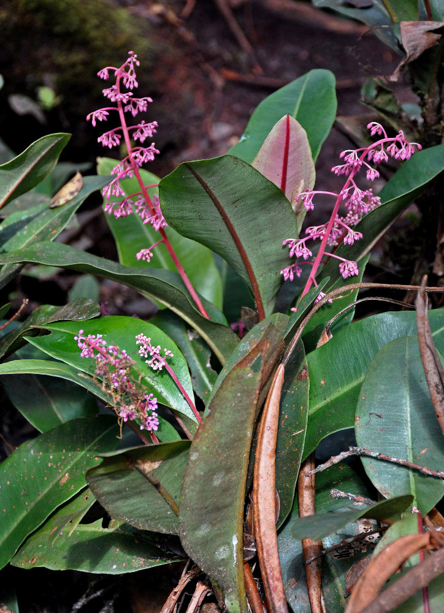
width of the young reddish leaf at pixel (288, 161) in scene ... 4 cm.
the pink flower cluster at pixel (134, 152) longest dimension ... 14 cm.
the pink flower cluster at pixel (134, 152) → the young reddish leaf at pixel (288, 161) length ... 11 cm.
